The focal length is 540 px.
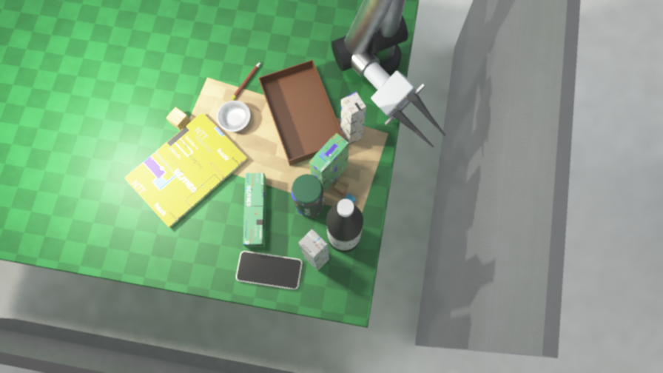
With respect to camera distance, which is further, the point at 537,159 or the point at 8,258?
the point at 8,258

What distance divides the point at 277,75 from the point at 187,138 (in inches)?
10.89

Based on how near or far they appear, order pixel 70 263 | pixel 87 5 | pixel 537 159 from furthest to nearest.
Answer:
pixel 87 5 > pixel 70 263 > pixel 537 159

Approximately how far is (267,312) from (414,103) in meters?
0.999

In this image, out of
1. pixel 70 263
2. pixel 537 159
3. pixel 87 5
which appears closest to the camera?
pixel 537 159

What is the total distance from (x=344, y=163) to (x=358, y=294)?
306 millimetres

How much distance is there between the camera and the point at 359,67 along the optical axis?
4.227 ft

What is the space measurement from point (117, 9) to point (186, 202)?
59.0 cm

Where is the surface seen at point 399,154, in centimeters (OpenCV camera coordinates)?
(25.9, -12.2, 203.9)

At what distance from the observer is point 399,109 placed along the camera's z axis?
126.0 cm

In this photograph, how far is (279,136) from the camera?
1.312 m

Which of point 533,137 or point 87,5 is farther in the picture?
point 87,5

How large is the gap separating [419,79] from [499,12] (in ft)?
2.511

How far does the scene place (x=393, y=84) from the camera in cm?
124.6

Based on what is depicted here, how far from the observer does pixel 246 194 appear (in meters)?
1.265

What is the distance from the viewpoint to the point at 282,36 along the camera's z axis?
1426 mm

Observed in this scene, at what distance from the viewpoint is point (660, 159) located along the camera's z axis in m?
2.020

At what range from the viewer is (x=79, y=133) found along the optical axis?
135.8 cm

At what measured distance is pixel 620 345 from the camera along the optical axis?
1.840 m

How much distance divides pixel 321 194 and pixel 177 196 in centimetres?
36.7

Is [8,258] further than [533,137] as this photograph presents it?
Yes

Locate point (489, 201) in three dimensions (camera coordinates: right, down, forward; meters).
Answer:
(0.329, 0.032, 1.120)

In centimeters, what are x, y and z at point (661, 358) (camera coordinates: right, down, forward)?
(111.9, 58.4, 182.7)
